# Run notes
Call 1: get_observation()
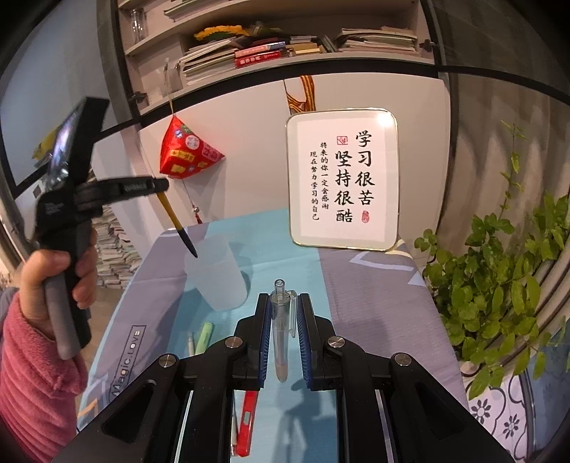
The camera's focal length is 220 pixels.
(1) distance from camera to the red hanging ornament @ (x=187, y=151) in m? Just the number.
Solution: 0.525
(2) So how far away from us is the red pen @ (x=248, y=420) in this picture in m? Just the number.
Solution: 0.183
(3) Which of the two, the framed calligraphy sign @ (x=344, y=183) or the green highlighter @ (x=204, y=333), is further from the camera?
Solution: framed calligraphy sign
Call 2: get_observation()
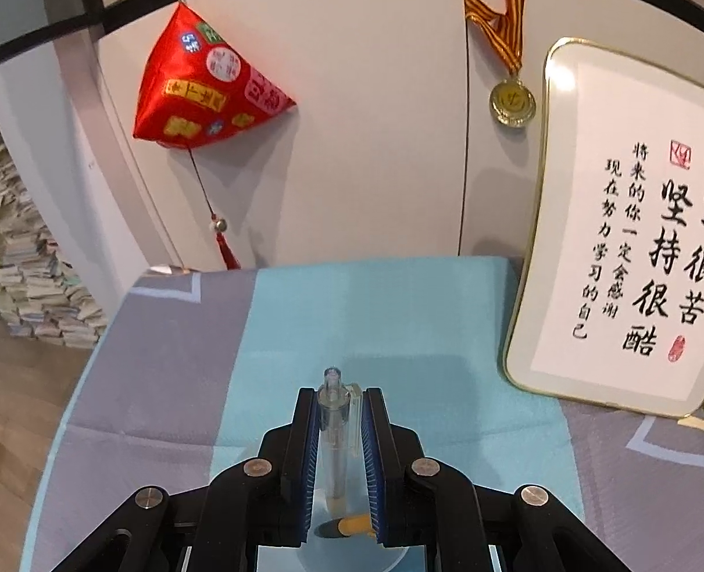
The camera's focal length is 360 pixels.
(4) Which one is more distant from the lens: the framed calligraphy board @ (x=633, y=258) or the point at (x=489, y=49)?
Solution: point at (x=489, y=49)
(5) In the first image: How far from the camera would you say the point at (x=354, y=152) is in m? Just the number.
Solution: 0.325
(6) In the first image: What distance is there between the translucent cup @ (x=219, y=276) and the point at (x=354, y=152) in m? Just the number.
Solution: 0.281
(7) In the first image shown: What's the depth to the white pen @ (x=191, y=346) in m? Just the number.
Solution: 0.276
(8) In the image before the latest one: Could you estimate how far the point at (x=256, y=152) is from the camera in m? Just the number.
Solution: 0.632
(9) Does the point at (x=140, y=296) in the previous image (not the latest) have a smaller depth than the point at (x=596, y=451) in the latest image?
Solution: No
